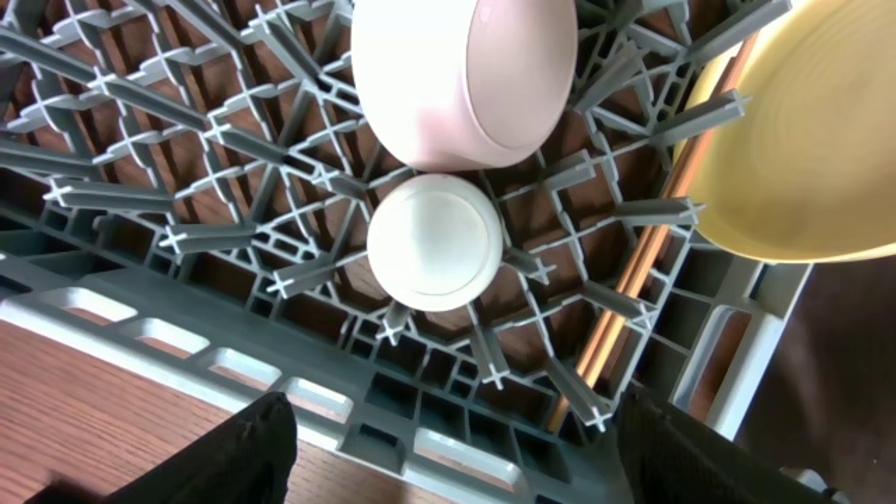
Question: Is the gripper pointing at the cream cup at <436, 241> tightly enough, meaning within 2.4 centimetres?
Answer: yes

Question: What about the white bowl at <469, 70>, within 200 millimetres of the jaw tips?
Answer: yes

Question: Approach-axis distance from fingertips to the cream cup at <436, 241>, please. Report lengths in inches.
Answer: Roughly 4.1 inches ahead of the tips.

